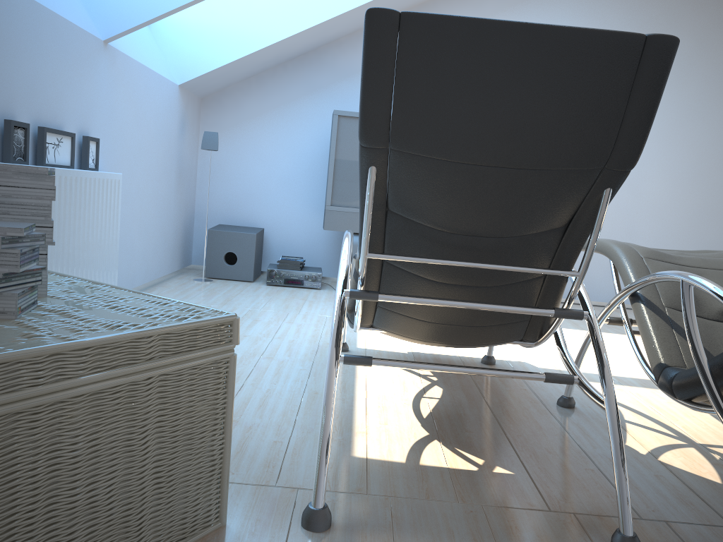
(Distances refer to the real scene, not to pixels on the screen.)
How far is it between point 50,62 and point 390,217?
2.00 metres

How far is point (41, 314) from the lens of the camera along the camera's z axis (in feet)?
4.12

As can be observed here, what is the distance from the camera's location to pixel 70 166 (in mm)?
3050

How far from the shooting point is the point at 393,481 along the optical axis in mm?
1792

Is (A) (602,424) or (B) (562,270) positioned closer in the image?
(B) (562,270)

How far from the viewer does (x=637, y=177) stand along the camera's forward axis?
5526 millimetres

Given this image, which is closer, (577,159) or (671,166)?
(577,159)

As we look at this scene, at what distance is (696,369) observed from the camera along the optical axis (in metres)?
1.65

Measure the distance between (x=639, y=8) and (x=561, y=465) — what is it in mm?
4731

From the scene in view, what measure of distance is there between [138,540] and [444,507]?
30.9 inches

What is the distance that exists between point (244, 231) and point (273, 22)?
1.64 m

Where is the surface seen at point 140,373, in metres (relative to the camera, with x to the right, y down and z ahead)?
(-0.42, 0.20, 1.20)

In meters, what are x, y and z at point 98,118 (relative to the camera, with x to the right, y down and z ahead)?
(-1.44, -0.83, 3.43)

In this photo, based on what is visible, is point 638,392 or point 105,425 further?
point 638,392

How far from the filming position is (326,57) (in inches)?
213

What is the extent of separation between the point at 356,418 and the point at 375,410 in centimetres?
13

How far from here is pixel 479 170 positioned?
5.37ft

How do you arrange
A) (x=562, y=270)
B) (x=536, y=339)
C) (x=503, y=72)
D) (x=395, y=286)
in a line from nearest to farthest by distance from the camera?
(x=503, y=72)
(x=562, y=270)
(x=395, y=286)
(x=536, y=339)

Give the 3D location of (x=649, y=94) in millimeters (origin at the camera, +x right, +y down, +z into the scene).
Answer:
(697, -427, 1513)

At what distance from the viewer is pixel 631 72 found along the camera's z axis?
1495mm

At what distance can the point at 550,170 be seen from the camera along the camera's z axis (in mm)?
1629

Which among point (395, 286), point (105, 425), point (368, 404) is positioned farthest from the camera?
point (368, 404)

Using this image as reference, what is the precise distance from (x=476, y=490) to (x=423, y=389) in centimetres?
92
